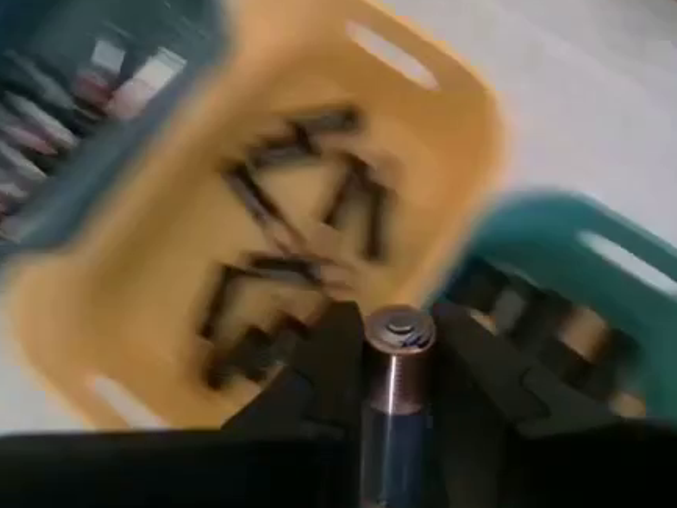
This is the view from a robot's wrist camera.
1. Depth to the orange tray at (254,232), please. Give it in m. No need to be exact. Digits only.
0.21
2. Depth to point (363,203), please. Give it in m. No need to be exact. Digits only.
0.21
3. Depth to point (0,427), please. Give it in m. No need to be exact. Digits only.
0.21
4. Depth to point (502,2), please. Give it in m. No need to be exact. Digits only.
0.22
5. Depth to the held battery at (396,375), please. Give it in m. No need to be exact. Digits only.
0.09
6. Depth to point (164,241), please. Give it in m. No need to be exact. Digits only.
0.21
